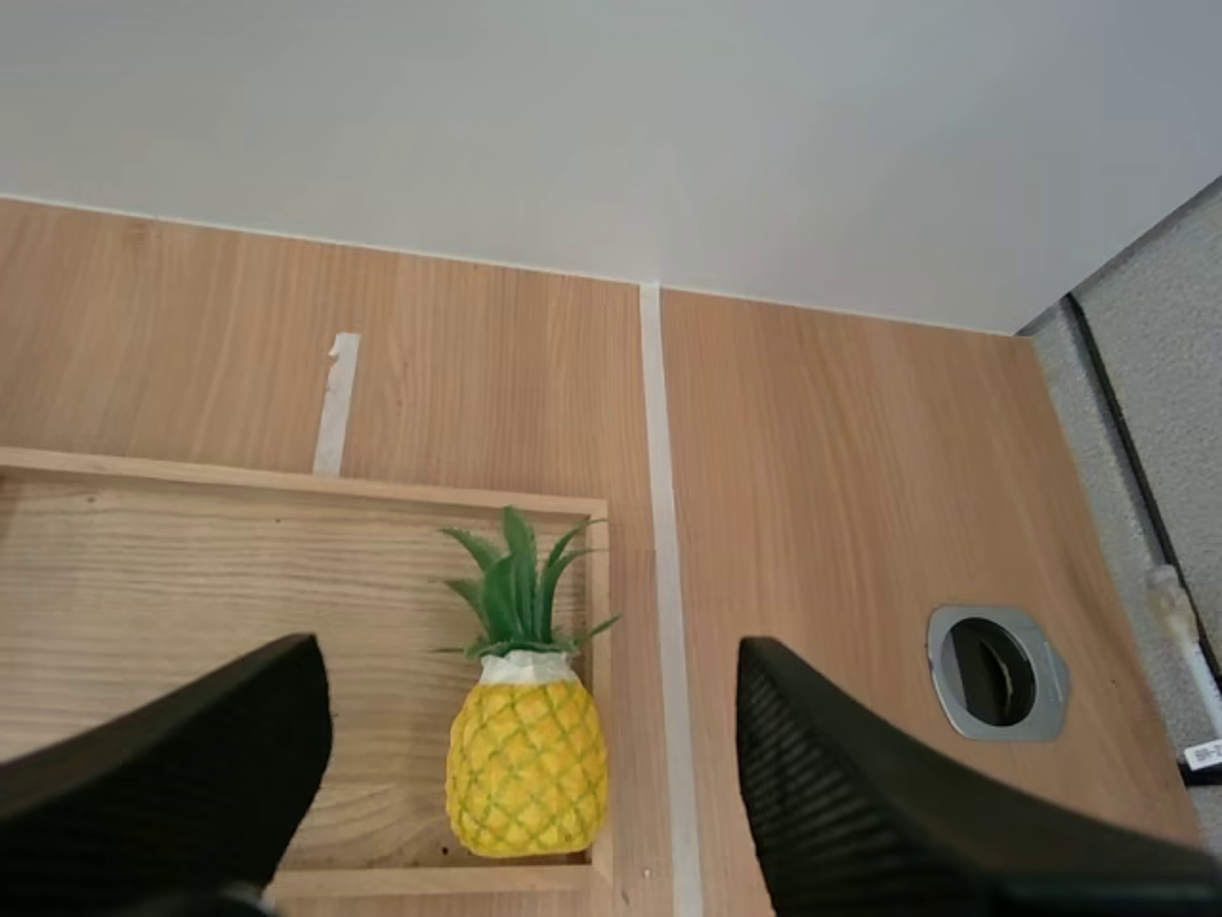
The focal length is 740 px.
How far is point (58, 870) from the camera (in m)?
0.062
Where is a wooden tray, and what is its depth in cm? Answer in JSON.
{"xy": [146, 572], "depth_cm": 30.2}
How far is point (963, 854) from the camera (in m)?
0.056
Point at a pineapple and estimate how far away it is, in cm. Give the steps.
Position in the image: (527, 749)
Endpoints: (528, 524), (532, 854)
Size in pixels = √((532 - 528)² + (854 - 524)²) = 330 px
True size ≈ 11.7 cm
Distance from the camera = focal length · true size / size in pixels = 740 · 11.7 / 330 = 26.2 cm
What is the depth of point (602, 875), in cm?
27.8
